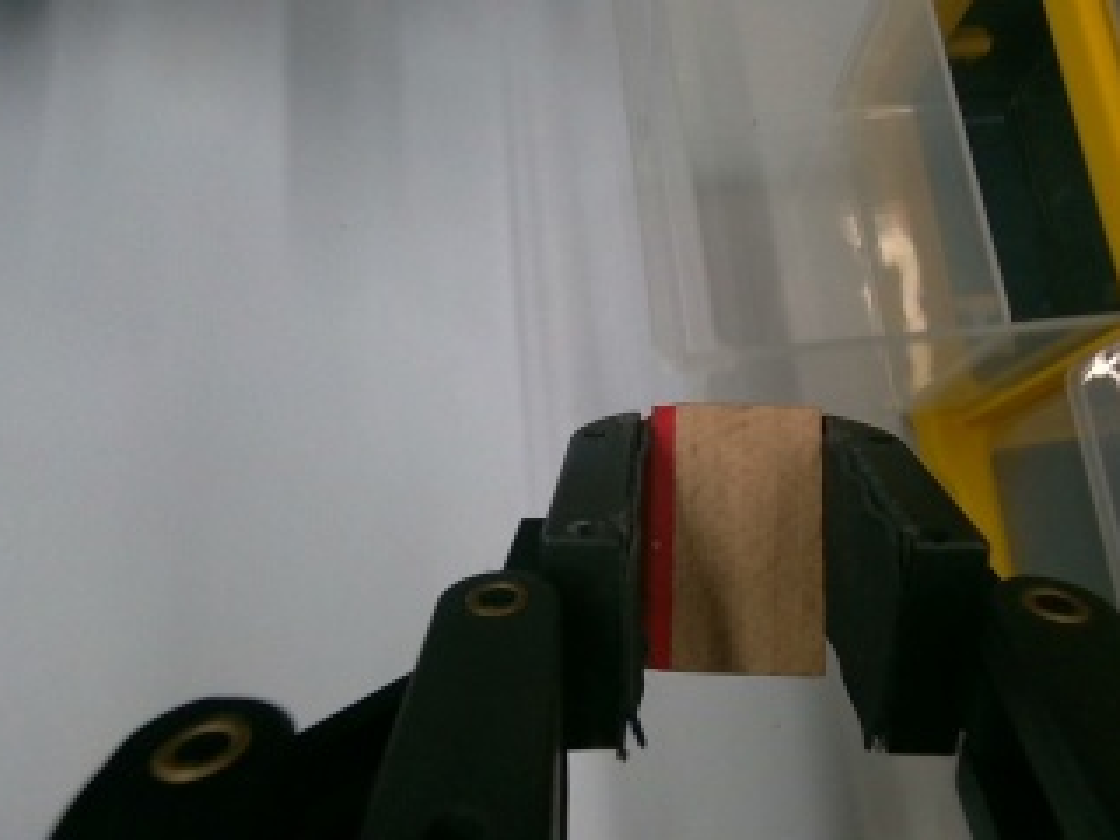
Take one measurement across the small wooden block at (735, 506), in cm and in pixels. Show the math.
Actual size ≈ 2.8 cm
Endpoints: (735, 407), (735, 670)
Size in pixels = 670 − 407 = 263 px
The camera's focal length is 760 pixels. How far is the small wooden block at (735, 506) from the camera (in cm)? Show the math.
Depth = focal length × actual size / size in pixels = 760 × 2.8 / 263 = 8.1 cm
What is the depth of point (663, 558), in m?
0.082
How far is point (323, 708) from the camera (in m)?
0.233
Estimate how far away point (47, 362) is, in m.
0.255
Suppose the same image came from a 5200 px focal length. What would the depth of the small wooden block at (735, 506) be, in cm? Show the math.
Depth = focal length × actual size / size in pixels = 5200 × 2.8 / 263 = 55.4 cm
